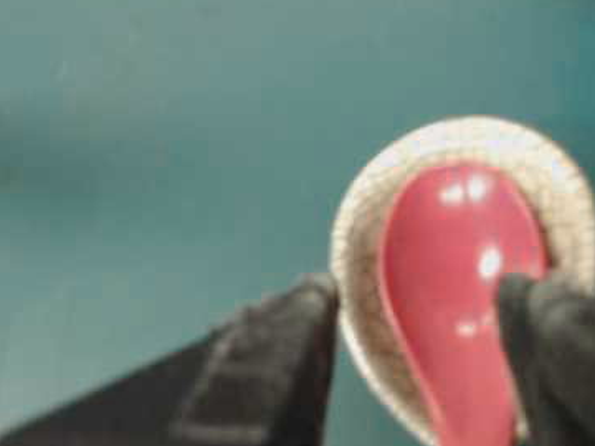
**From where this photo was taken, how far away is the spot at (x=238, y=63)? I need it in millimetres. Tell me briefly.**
Measured from the camera, the spot at (x=238, y=63) is 334 millimetres away.

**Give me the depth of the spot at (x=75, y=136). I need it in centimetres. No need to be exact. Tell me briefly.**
The spot at (x=75, y=136) lies at roughly 34 centimetres from the camera.

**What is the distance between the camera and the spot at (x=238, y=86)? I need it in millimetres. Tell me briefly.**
The depth of the spot at (x=238, y=86) is 328 millimetres.

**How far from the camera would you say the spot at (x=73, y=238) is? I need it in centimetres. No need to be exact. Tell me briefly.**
Along the camera's viewing axis, the spot at (x=73, y=238) is 31 centimetres out.

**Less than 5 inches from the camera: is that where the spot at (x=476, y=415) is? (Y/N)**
N

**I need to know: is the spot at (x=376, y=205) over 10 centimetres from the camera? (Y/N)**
Y

